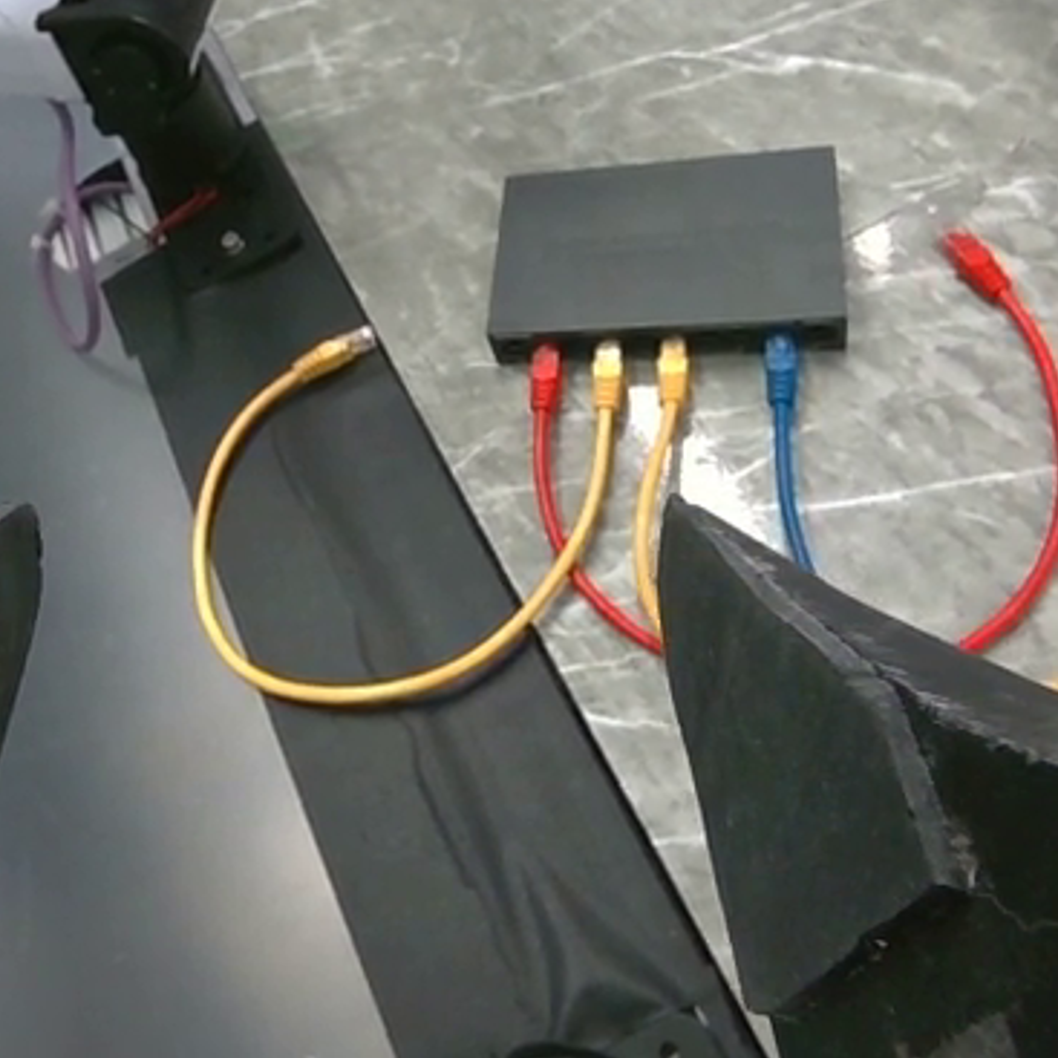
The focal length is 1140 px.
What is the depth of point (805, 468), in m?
0.475
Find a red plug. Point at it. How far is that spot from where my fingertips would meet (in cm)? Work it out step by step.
Where the fingertips would meet: pixel (340, 523), depth: about 14.9 cm
Red plug: pixel (967, 252), depth: about 49.7 cm
Forward = object depth - fingertip depth = 49.7 - 14.9 = 34.8 cm
Right of the fingertips: about 26.4 cm
Down from the fingertips: about -7.6 cm
Distance = sqrt(forward^2 + right^2 + down^2) = sqrt(34.8^2 + 26.4^2 + (-7.6)^2) = 44.3 cm
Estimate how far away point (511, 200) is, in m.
0.573
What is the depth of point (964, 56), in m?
0.566
